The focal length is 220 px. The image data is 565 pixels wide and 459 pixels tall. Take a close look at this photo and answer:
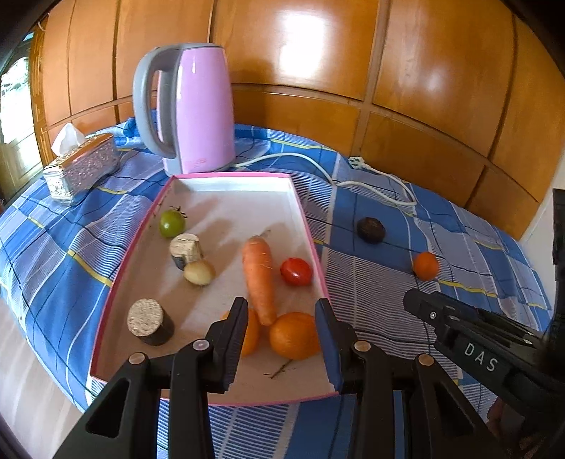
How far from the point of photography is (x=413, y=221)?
0.341 metres

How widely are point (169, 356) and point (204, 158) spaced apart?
32.4cm

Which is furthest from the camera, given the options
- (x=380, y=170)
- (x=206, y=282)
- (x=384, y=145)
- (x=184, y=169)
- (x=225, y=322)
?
(x=380, y=170)

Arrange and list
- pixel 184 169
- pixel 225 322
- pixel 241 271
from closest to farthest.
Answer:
pixel 225 322 → pixel 241 271 → pixel 184 169

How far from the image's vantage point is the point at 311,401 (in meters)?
0.124

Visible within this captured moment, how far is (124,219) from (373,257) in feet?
1.124

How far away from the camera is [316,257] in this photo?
20.2cm

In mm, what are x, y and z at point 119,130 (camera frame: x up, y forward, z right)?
(335, 507, -522)

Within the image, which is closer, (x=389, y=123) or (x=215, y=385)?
(x=215, y=385)

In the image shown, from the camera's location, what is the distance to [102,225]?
246 mm

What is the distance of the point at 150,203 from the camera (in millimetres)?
289

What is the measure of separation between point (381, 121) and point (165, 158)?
0.456m

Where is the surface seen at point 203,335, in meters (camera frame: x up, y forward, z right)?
(-0.086, 0.155, -0.065)

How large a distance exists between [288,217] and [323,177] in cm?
16.9

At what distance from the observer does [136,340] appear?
0.137 m

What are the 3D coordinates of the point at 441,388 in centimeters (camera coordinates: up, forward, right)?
(-5.1, 4.3, 5.4)

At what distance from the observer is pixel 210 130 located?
1.026ft

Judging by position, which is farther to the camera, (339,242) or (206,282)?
(339,242)

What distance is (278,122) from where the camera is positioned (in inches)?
18.74

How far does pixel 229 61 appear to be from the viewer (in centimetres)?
39.7

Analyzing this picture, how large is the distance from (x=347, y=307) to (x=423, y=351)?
98 millimetres

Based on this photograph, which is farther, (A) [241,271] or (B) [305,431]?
(A) [241,271]

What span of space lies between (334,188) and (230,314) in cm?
28.9
